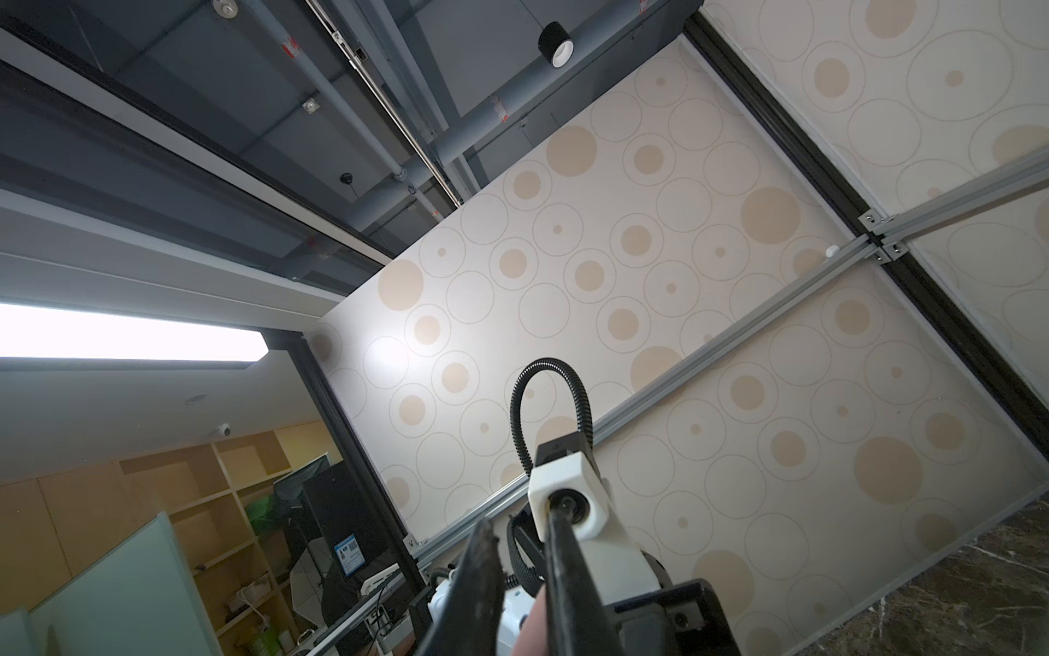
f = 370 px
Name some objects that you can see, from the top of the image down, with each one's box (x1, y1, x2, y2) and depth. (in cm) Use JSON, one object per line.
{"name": "frosted glass panel", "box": [310, 37, 847, 538], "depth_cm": 72.9}
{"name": "frosted glass panel", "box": [596, 262, 1049, 655], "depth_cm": 64.3}
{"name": "black computer monitor", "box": [303, 462, 387, 577], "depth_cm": 84.1}

